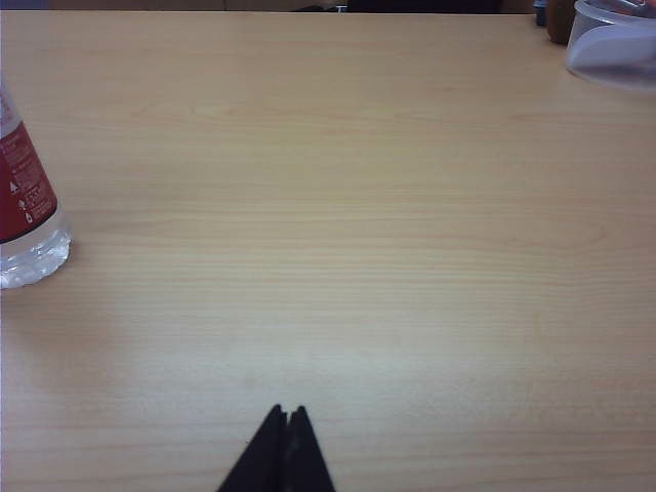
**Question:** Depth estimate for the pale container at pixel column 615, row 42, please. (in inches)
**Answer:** 21.1in

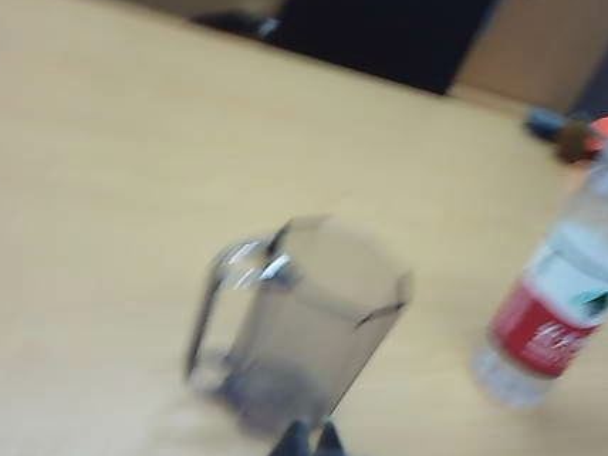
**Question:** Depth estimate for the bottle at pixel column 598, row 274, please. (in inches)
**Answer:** 16.2in

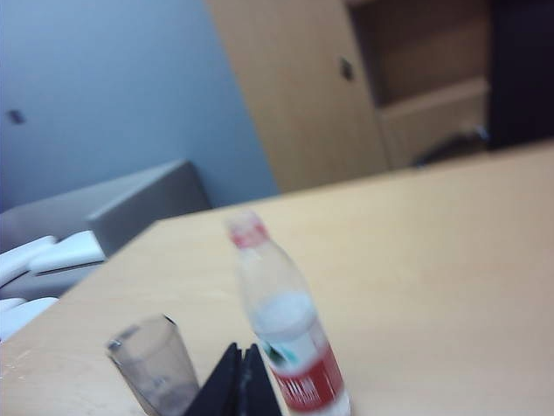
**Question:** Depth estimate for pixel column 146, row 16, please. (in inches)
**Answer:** 86.9in

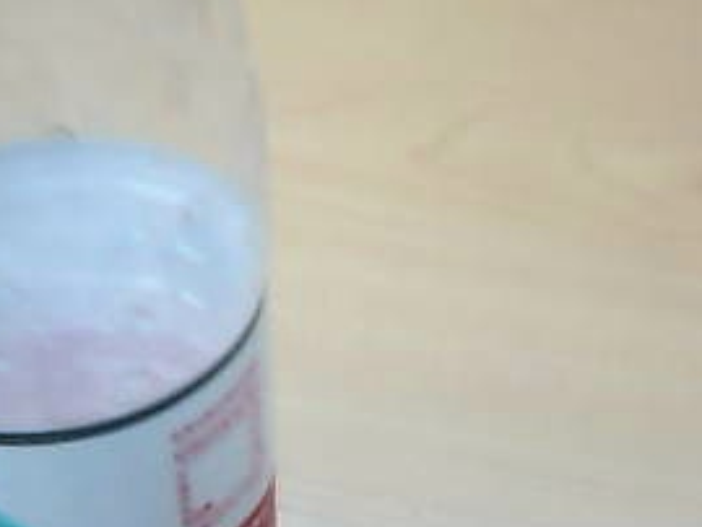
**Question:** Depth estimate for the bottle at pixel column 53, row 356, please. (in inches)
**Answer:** 5.6in

